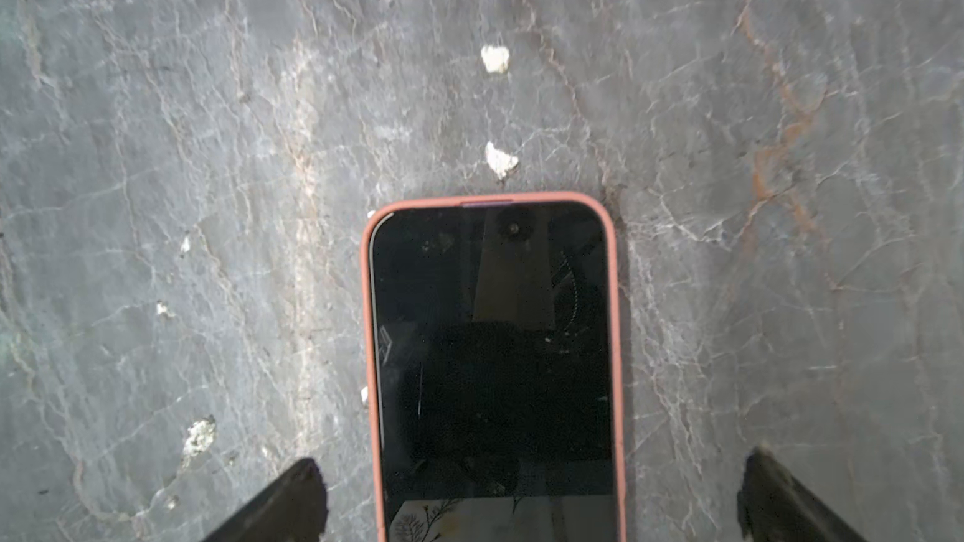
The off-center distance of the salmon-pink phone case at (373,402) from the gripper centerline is 45 mm to the left.
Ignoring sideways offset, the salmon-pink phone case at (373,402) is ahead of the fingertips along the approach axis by 30 mm.
